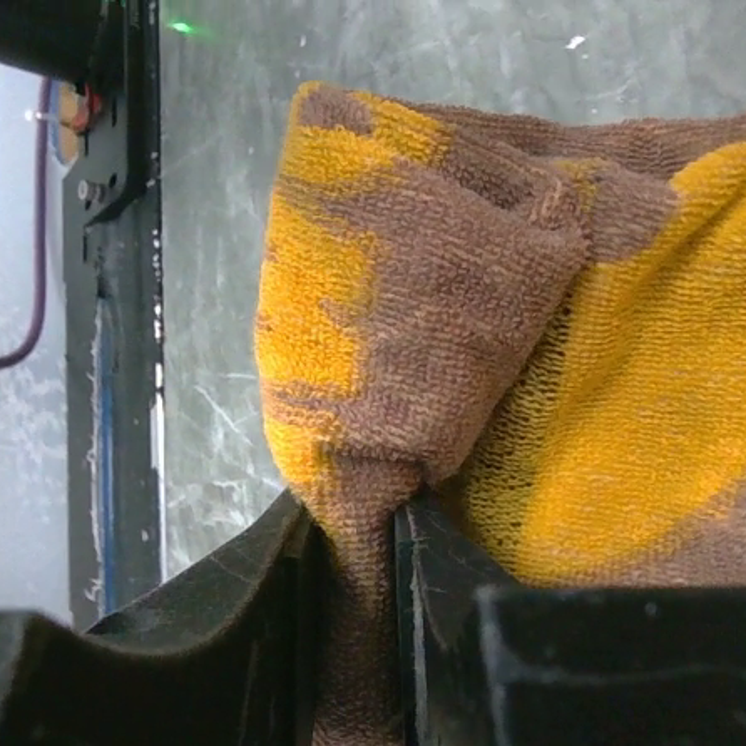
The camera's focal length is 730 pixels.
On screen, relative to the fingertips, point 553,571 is lower.
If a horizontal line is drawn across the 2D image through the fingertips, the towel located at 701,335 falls above it.
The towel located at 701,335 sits 0.070 m from the gripper's fingertips.
